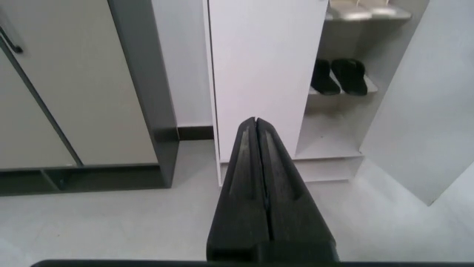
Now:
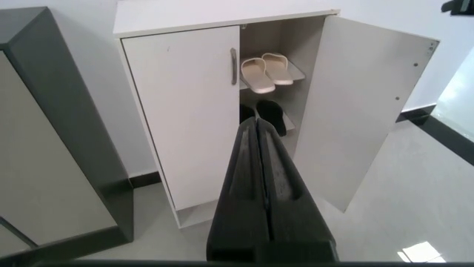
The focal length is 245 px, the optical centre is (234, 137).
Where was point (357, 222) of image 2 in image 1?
[440, 227]
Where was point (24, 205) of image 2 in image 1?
[76, 111]
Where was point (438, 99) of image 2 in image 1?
out of view
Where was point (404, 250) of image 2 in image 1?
out of view
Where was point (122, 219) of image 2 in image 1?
[164, 160]
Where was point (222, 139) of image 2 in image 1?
[292, 75]
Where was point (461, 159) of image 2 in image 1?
out of view
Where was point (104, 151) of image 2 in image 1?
[160, 83]
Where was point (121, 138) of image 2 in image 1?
[178, 79]
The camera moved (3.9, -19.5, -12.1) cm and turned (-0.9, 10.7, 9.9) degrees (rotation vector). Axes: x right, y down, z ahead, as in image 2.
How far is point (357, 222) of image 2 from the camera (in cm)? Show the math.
In image 1: (440, 227)
Lens distortion: small
Without the rotation = (440, 227) rotated by (0.9, -10.7, -9.9) degrees = (381, 183)
Parallax in y = 183 − 222 = -39 px
Pixels from centre = 183 − 137 = 46 px
Depth = (focal length × move down − pixels from centre × move ahead) ÷ parallax = (245 × (-19.5) − 46 × (-12.1)) ÷ (-39) = (-4777.5 − (-556.6)) ÷ (-39) = -4220.9 ÷ (-39) = 108.2 cm
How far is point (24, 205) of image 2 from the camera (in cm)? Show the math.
In image 1: (76, 111)
Lens distortion: small
Without the rotation = (76, 111) rotated by (0.9, -10.7, -9.9) degrees = (-2, 139)
Parallax in y = 139 − 205 = -66 px
Pixels from centre = 139 − 137 = 2 px
Depth = (focal length × move down − pixels from centre × move ahead) ÷ parallax = (245 × (-19.5) − 2 × (-12.1)) ÷ (-66) = (-4777.5 − (-24.2)) ÷ (-66) = -4753.3 ÷ (-66) = 72.0 cm
